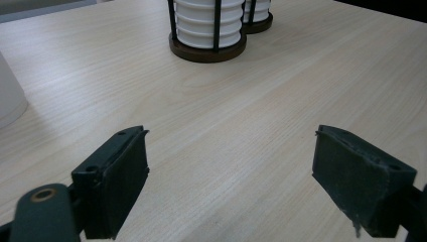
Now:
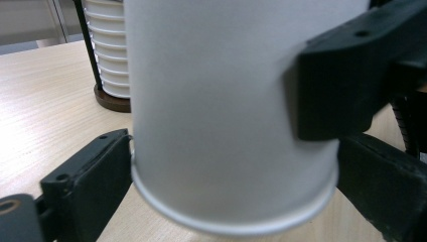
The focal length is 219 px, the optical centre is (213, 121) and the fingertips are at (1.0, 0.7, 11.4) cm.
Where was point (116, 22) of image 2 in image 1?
out of view
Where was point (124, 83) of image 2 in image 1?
[203, 32]
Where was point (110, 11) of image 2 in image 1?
out of view
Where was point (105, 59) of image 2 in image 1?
[183, 6]
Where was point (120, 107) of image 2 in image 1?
[195, 56]
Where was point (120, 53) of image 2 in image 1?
[201, 0]
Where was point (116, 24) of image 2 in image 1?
out of view
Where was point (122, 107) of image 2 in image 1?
[197, 56]
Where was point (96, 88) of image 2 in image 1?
[170, 37]
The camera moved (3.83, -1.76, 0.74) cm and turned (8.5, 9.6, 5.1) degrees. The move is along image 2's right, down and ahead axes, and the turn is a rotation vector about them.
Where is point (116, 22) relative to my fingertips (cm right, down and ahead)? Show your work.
In image 1: out of view, so can't triangulate
Estimated depth ~ 21.6 cm
Right of the camera = (x - centre x) * depth / focal length = (116 - 213) * 21.6 / 219 = -9.6 cm
Down from the camera = (y - centre y) * depth / focal length = (22 - 121) * 21.6 / 219 = -9.8 cm
Offset = (right, down, depth) - fingertips = (-9.6, -9.8, 21.6) - (1.0, 0.7, 11.4) = (-10.6, -10.5, 10.2) cm
If I closed now, would that point be between the fingertips? no
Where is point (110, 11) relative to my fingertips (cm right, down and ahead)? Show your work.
In image 1: out of view, so can't triangulate
Estimated depth ~ 21.1 cm
Right of the camera ~ -10.1 cm
Down from the camera ~ -10.7 cm
Offset = (right, down, depth) - fingertips = (-10.1, -10.7, 21.1) - (1.0, 0.7, 11.4) = (-11.1, -11.4, 9.7) cm
If I closed now, would that point be between the fingertips? no
